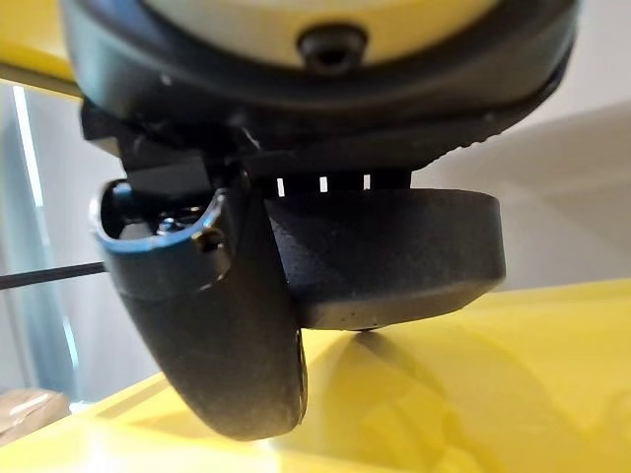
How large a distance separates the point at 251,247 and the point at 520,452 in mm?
142

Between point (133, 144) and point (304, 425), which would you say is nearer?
point (133, 144)

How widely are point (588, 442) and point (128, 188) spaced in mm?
188

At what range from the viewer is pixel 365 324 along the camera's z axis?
0.09 m

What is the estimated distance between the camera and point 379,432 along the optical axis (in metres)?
0.15

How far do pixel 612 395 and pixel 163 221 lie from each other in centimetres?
21.5

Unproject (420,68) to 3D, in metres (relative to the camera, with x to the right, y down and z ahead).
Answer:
(0.017, -0.028, 0.047)

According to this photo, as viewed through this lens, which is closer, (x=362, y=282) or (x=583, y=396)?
(x=362, y=282)

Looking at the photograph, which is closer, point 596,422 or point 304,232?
point 304,232

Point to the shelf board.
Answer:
[474,395]

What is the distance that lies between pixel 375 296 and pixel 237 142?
0.05m

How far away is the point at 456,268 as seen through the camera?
8.8cm

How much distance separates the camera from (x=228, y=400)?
0.07m

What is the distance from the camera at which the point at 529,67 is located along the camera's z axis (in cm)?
5.2

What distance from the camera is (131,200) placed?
2.45 inches

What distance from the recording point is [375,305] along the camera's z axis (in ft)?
0.27

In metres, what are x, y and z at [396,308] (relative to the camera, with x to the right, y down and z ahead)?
(0.024, 0.019, 0.087)

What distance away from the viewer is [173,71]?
0.150ft
